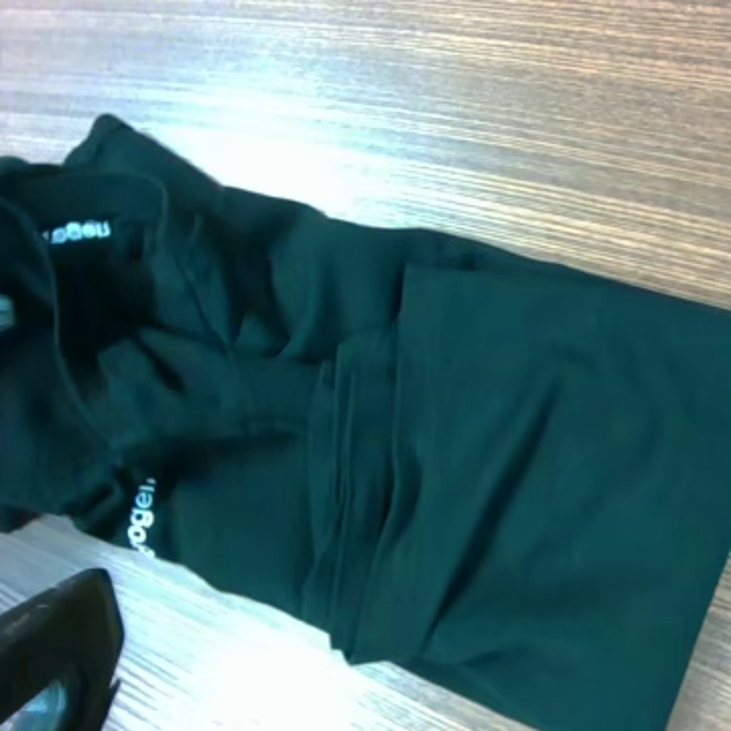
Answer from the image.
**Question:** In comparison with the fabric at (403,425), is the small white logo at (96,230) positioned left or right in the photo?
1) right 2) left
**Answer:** 2) left

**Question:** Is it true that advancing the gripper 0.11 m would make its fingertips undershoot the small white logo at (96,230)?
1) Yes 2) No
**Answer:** 1) Yes

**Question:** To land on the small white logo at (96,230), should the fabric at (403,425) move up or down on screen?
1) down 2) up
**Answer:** 2) up

